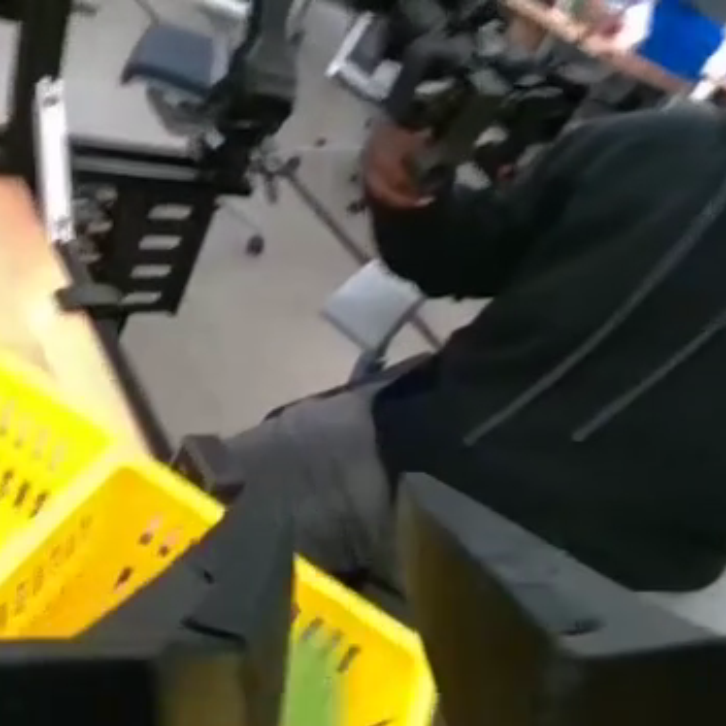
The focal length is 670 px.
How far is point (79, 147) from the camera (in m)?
0.730
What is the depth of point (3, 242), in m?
0.593
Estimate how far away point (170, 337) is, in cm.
183.2
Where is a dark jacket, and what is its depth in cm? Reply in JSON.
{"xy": [679, 394], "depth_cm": 57.9}
